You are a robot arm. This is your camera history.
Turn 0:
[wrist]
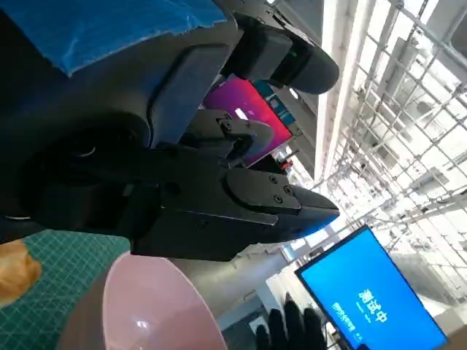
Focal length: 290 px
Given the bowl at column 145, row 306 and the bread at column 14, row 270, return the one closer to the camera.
bread

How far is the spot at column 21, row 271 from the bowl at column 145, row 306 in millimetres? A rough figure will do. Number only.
136

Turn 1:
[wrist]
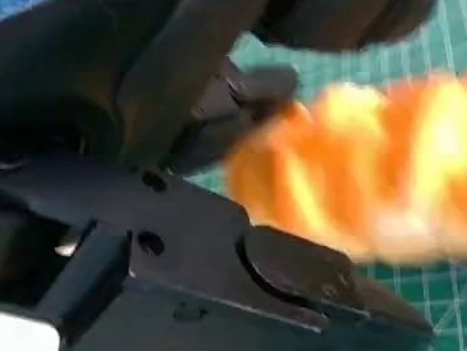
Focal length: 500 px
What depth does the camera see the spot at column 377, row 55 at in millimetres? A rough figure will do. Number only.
241

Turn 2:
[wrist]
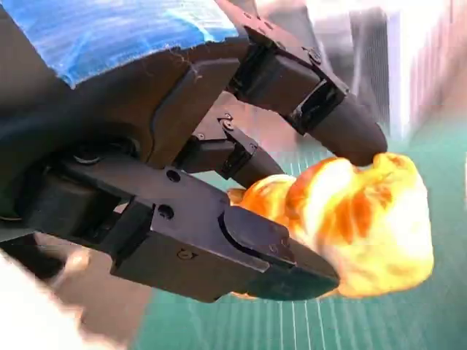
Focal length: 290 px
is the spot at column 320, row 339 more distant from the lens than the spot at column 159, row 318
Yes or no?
No

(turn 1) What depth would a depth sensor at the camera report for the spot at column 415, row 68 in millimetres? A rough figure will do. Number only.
224

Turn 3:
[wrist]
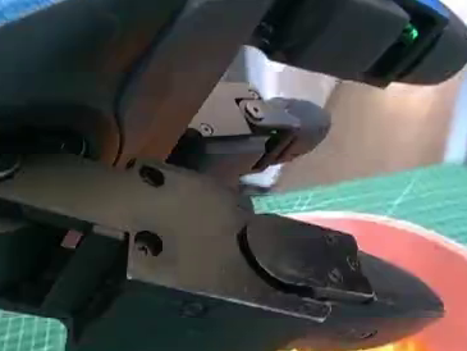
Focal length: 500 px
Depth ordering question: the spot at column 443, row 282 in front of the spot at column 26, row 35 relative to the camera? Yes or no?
No

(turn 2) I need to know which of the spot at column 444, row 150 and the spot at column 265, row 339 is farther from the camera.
spot at column 444, row 150

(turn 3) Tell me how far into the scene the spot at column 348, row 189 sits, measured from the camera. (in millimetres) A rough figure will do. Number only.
497

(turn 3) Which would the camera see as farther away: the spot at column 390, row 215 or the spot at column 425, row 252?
spot at column 390, row 215

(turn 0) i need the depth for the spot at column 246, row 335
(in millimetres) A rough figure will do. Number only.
1086

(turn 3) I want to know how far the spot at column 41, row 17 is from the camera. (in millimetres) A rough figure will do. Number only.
56

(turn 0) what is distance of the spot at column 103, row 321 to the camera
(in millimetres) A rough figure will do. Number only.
191

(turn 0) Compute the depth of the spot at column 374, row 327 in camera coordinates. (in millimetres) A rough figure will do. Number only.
1127

